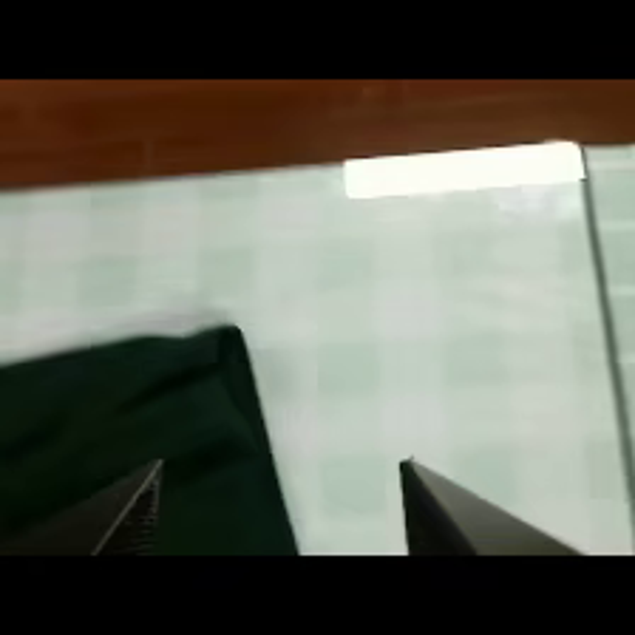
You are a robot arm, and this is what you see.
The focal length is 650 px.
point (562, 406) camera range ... 40.2 centimeters.
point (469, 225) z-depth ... 43.7 centimeters.
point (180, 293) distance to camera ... 43.2 centimeters.
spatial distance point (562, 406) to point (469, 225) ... 13.3 centimeters.
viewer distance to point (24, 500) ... 39.8 centimeters.
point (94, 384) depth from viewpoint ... 41.7 centimeters.
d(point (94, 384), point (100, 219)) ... 11.8 centimeters.
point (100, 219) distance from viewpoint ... 45.1 centimeters.
